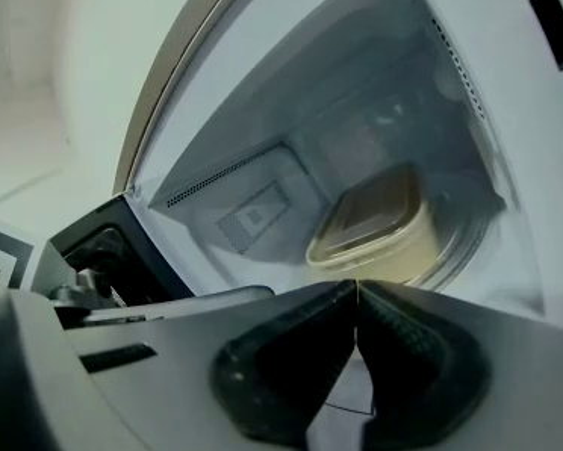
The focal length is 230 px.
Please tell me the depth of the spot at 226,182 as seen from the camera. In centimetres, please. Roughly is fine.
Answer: About 31 cm.
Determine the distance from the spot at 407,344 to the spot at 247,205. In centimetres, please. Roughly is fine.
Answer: About 31 cm.
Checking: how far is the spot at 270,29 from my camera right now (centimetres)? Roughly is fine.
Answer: About 7 cm.
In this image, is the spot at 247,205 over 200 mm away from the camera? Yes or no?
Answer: Yes.
